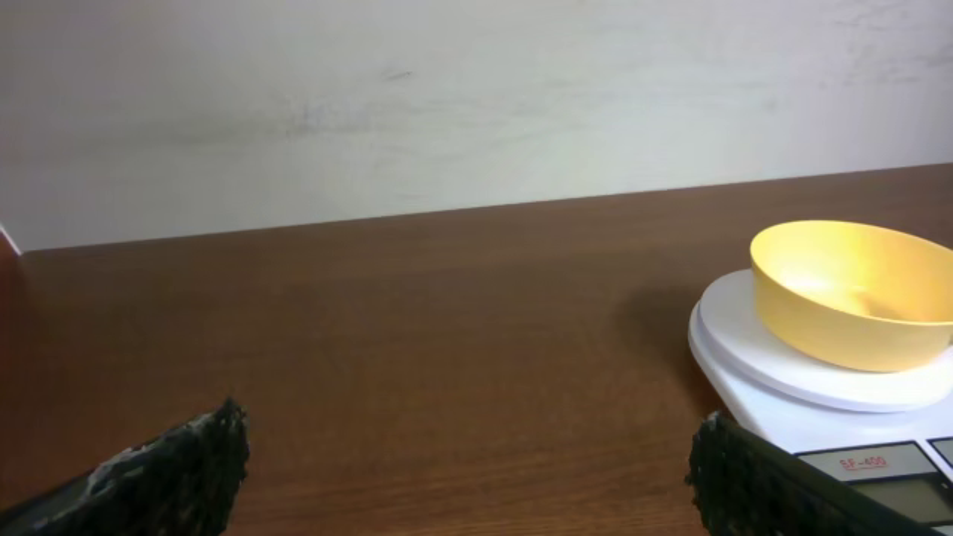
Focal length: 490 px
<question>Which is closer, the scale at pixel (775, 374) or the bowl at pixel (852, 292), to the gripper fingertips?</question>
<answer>scale</answer>
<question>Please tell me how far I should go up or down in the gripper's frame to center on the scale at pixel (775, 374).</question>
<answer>down by 4.4 inches</answer>
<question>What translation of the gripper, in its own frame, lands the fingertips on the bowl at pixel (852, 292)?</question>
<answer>right by 10.3 inches / down by 3.5 inches / forward by 8.8 inches</answer>
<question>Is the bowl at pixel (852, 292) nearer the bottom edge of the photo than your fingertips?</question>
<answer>no</answer>
